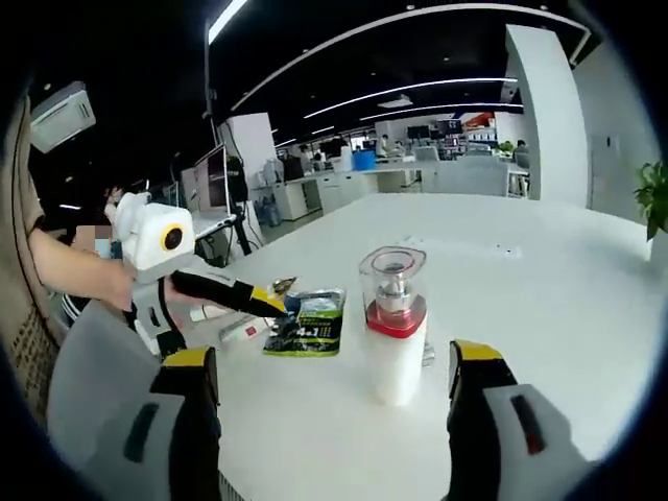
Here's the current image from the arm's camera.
<question>What's the depth of the green-black sachet seen at (308, 324) in this frame?</question>
<answer>About 0.325 m</answer>
<question>quick q: the bottle seen at (395, 334) farther from cam than the tube seen at (245, 332)? (Y/N)</question>
<answer>N</answer>
<question>I'd like to know the distance between the tube seen at (245, 332) and the bottle seen at (395, 334).</question>
<answer>About 0.259 m</answer>
<question>For this image, determine the depth of point (442, 348).</question>
<answer>About 0.230 m</answer>
<question>Point (416, 267) is how far from the camera?</question>
<answer>About 0.122 m</answer>
